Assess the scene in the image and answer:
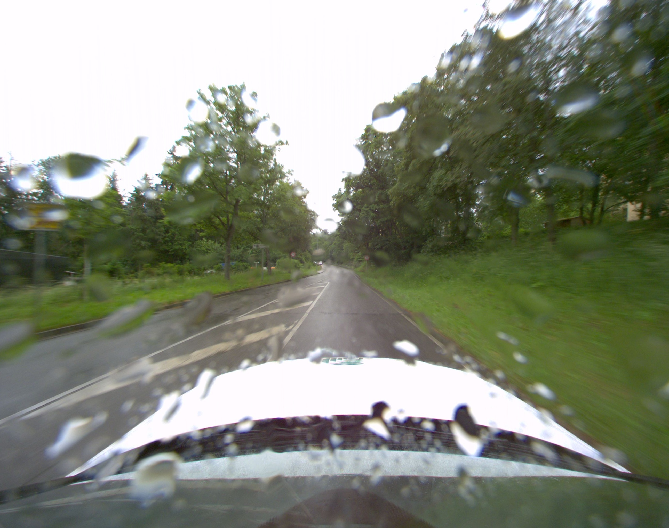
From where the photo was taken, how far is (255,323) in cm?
657

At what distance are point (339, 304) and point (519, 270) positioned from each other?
6188 mm

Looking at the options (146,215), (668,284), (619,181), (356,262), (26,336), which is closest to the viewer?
(668,284)

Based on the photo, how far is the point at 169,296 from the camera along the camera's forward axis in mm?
10000

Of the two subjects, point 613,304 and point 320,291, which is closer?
point 613,304

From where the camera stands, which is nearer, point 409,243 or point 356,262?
point 409,243

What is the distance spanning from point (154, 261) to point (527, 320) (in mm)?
58237

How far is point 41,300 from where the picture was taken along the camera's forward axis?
24.8 feet

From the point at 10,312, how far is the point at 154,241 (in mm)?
50247

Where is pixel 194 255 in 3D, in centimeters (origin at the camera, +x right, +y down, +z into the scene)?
(-2877, -143, 4972)

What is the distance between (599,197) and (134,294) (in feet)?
64.3

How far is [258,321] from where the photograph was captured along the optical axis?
6.79 m

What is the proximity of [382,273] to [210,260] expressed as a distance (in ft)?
122

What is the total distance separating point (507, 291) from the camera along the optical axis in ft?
25.2

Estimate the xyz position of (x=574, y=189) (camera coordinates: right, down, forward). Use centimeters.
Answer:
(2102, -647, 2237)

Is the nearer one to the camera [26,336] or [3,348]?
[3,348]

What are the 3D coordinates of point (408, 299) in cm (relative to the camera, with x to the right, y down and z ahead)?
(260, 139, 941)

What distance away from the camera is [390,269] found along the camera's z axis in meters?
34.2

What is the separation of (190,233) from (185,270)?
39308mm

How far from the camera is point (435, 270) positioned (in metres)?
16.2

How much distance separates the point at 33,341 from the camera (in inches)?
206

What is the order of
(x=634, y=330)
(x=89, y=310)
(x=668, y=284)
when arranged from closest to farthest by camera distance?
(x=634, y=330)
(x=668, y=284)
(x=89, y=310)

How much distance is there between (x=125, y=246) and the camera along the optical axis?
44979 mm
